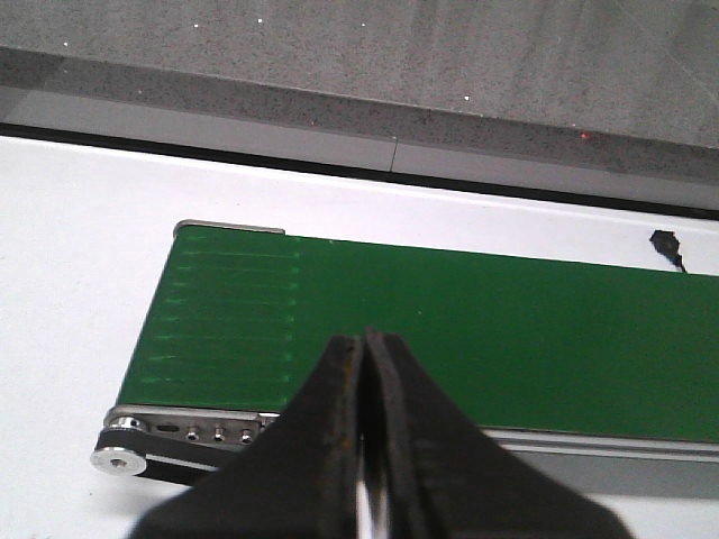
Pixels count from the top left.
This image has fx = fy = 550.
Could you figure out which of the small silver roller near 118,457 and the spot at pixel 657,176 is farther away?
The spot at pixel 657,176 is further.
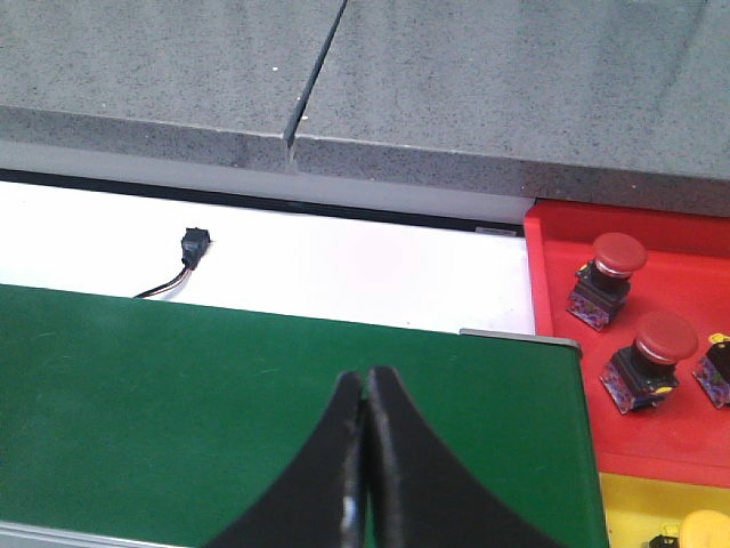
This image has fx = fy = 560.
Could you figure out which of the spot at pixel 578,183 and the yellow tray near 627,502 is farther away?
The spot at pixel 578,183 is further.
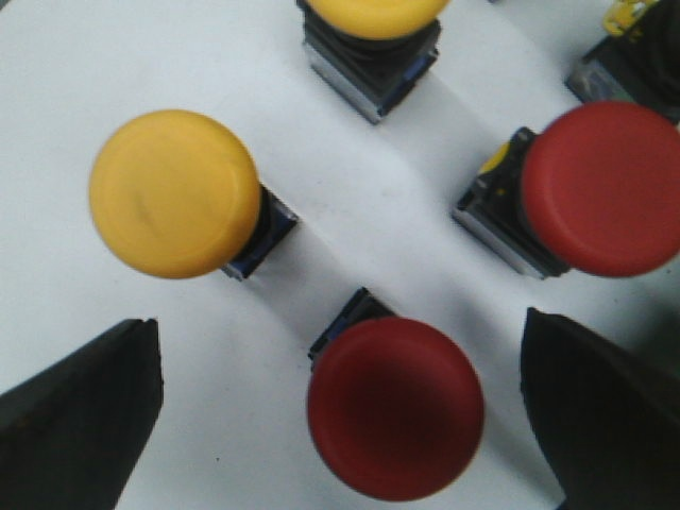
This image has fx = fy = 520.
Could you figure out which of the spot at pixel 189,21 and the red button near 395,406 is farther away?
The spot at pixel 189,21 is further.
